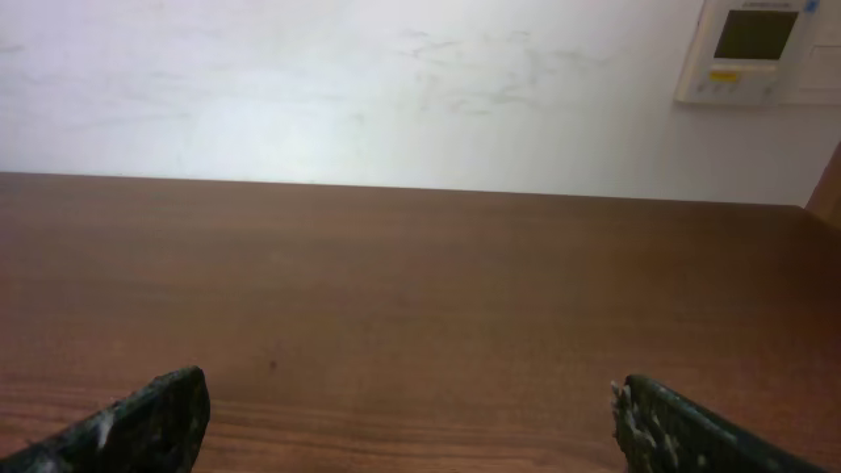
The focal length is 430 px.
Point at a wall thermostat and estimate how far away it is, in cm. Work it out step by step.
Location: (756, 46)
Endpoints: (689, 52), (802, 52)
Span in the image = 802 - 689 = 113 px
Actual span ≈ 13.3 cm
Depth = focal length × actual span / span in the image = 430 × 13.3 / 113 = 50.6 cm
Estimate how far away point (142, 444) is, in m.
0.072
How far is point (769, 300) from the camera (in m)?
0.416
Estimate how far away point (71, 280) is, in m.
0.404
